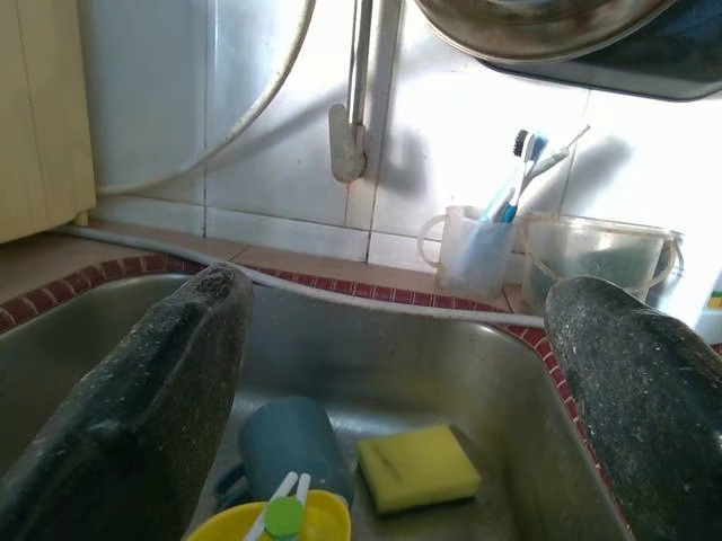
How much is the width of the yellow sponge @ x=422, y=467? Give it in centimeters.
6.6 cm.
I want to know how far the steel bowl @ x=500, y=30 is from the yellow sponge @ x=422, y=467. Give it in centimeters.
37.8 cm.
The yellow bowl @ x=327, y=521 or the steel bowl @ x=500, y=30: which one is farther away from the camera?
The steel bowl.
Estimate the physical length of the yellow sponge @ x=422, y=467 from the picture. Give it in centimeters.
9.3 cm.
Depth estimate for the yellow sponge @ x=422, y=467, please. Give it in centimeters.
40.0 cm.
